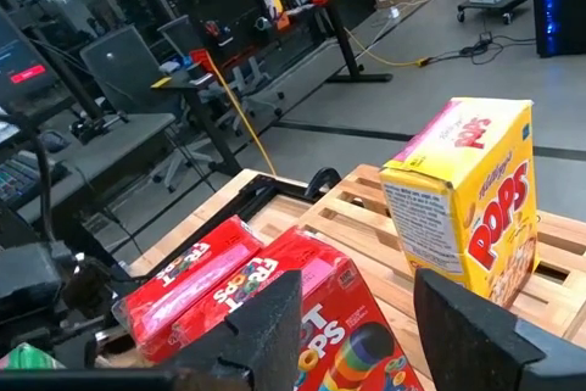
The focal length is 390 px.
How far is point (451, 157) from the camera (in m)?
0.174
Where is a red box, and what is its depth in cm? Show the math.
Location: (156, 303)
Endpoints: (134, 338), (258, 240)
Size in the image = √((258 - 134)² + (338 - 240)²) = 158 px
Actual size ≈ 6.8 cm
Distance = focal length · actual size / size in the image = 390 · 6.8 / 158 = 16.8 cm
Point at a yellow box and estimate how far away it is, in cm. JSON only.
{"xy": [457, 178], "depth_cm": 16.6}
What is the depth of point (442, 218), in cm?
17.6
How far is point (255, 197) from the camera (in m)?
0.790
